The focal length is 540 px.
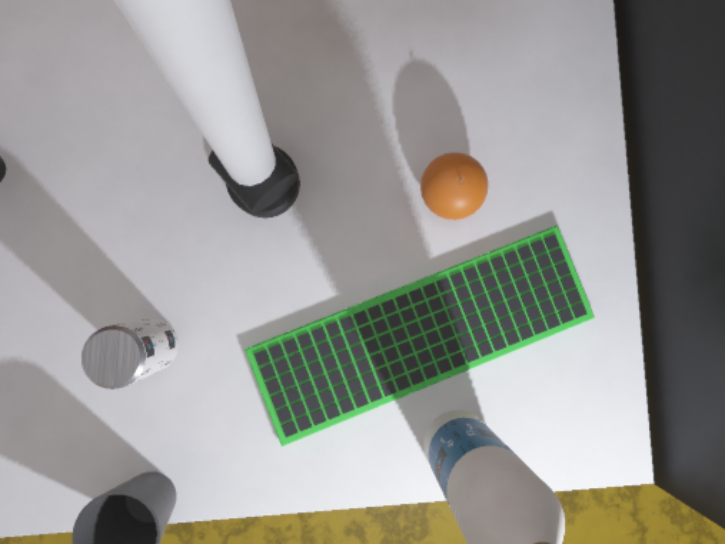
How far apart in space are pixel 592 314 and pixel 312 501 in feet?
1.418

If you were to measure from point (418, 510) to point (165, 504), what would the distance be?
1074 millimetres

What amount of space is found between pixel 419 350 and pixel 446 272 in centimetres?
10.4

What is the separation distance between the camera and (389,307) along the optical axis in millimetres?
680

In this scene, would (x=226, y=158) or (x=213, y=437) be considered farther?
(x=213, y=437)

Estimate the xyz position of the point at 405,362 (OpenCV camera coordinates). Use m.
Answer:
(0.054, 0.115, 0.679)

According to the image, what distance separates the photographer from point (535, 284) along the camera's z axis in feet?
2.256

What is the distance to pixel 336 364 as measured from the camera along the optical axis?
0.676 meters

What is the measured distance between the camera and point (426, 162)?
704 mm

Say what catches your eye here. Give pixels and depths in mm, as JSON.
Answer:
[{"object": "can", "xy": [129, 352], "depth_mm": 564}, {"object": "cup", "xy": [125, 526], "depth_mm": 655}, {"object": "bottle", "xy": [498, 501], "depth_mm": 445}]

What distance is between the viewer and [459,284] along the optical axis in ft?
2.245

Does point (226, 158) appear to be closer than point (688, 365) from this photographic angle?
Yes

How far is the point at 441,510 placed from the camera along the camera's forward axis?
5.051 feet

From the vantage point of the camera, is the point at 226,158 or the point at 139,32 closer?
the point at 139,32

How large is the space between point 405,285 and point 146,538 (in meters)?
0.429

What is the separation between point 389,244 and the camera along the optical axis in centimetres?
69.9

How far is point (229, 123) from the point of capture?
384mm

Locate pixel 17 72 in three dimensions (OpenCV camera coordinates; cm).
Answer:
(-44.1, -25.6, 68.8)
